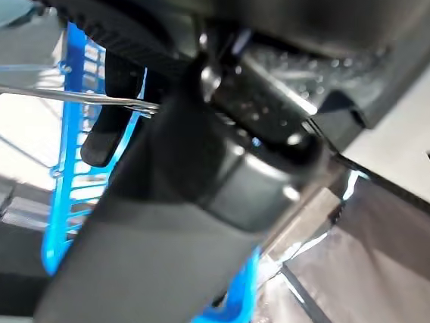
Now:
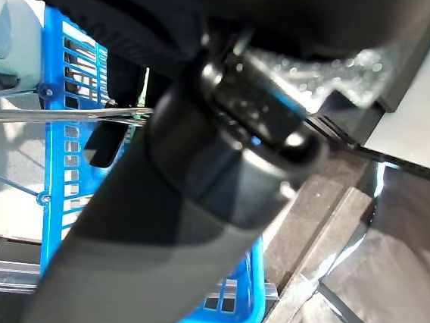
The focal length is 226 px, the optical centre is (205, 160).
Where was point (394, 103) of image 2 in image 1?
[374, 122]
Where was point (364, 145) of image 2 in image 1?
[342, 153]
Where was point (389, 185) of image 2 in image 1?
[358, 192]
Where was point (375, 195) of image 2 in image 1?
[344, 199]
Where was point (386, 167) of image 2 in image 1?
[358, 176]
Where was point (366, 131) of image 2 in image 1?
[345, 142]
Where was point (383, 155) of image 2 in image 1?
[356, 165]
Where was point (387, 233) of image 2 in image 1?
[348, 232]
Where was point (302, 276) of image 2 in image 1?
[269, 257]
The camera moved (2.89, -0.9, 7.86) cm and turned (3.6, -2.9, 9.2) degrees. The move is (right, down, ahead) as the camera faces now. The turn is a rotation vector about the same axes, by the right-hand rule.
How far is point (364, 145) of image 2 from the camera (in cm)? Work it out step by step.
In image 1: (342, 153)
Lens distortion: small
Without the rotation = (342, 153) rotated by (-3.6, 2.9, -9.2) degrees = (356, 144)
Parallax in x = 356 - 364 = -8 px, too small to triangulate
Depth ~ 67.1 cm
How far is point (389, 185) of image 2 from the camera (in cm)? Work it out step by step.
In image 1: (358, 192)
Lens distortion: small
Without the rotation = (358, 192) rotated by (-3.6, 2.9, -9.2) degrees = (381, 181)
Parallax in x = 381 - 389 = -8 px, too small to triangulate
Depth ~ 76.7 cm
